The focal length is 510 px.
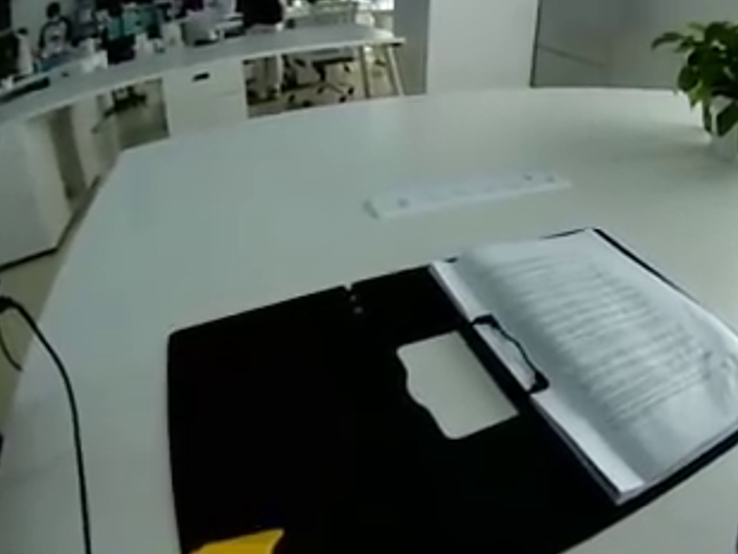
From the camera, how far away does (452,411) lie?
0.351 metres

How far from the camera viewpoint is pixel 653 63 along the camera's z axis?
8.492 feet

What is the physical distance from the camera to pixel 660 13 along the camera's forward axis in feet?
7.942

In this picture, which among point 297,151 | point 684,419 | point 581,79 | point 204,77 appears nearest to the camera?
point 684,419

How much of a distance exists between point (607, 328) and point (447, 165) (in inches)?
16.91

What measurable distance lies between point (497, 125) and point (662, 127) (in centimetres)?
39.2

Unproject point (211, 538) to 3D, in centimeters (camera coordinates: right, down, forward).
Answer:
(-11.3, 16.2, 28.5)

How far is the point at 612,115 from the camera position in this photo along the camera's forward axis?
1.012 meters

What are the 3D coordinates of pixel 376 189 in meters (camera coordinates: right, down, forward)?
(0.007, -0.120, 0.693)

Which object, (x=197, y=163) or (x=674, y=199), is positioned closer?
(x=674, y=199)

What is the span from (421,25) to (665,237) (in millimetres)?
2585

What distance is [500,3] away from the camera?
2647mm

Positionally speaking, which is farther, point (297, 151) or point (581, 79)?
point (581, 79)

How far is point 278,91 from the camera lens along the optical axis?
4.358 metres

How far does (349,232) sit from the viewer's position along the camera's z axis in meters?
0.594

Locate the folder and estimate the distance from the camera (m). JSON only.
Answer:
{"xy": [345, 435], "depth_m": 0.346}

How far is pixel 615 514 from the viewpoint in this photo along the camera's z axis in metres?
0.259

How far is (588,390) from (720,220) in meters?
0.426
